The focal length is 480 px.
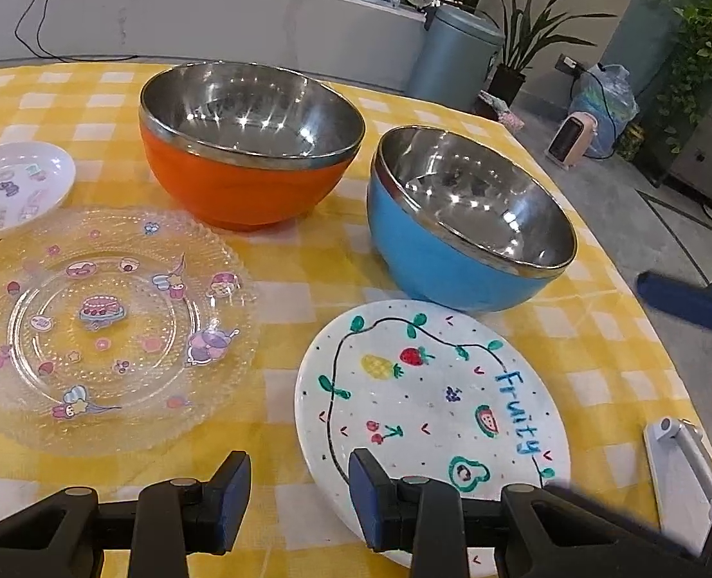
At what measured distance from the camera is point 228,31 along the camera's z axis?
1.343m

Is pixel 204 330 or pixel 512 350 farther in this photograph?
pixel 512 350

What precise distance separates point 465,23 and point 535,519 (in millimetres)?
1515

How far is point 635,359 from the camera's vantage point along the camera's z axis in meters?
0.321

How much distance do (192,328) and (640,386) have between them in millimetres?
300

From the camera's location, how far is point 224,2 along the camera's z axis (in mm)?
1271

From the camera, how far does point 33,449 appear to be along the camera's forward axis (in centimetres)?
14.8

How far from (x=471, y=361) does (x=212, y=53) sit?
1485 millimetres

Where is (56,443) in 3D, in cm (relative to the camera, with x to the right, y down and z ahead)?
(-11.4, 5.7, 15.2)

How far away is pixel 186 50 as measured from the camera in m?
1.353

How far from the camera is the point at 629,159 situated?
2274 mm

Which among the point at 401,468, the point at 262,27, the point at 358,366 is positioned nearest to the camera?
the point at 401,468

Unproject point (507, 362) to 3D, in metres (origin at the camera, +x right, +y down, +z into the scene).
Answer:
(0.083, 0.038, 0.252)

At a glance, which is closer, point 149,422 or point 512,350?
point 149,422

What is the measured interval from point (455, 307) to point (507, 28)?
72.10 inches

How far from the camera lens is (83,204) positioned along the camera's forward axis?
24.7 cm

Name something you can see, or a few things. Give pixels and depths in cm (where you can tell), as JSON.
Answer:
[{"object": "orange bowl", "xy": [250, 143]}, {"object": "small plate", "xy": [4, 189], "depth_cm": 23.2}, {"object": "fruit plate", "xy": [433, 413], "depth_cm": 21.8}, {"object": "glass plate", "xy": [105, 326]}, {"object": "blue bowl", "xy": [469, 220], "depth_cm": 28.8}]

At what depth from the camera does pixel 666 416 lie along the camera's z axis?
0.262m
